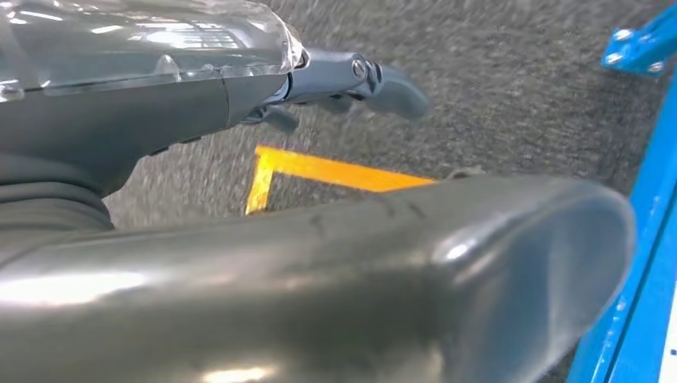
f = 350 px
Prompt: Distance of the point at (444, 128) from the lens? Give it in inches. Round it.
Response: approx. 11 in

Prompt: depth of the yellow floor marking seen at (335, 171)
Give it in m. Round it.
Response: approx. 0.29 m

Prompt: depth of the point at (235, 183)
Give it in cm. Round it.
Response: approx. 32 cm

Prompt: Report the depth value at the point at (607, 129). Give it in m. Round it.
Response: approx. 0.24 m

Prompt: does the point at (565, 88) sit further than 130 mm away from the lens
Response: yes

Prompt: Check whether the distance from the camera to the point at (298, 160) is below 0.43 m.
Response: yes

